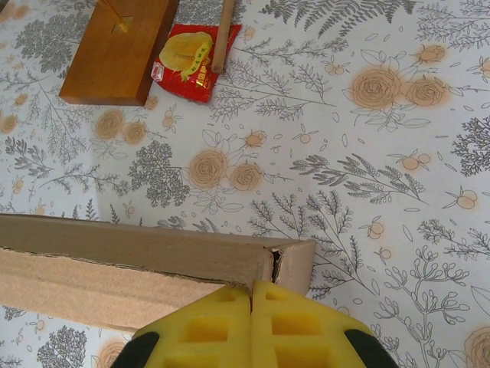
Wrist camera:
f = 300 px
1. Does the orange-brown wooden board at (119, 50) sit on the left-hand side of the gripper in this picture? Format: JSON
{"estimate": true}
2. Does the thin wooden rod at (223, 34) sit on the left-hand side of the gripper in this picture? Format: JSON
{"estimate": true}
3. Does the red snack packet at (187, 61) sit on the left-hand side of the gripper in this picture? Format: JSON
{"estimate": true}
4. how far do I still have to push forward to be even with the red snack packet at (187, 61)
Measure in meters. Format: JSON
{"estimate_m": 0.274}
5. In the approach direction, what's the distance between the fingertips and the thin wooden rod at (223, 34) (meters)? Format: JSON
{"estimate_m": 0.286}
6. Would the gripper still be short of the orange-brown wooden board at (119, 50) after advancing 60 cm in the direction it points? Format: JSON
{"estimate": false}
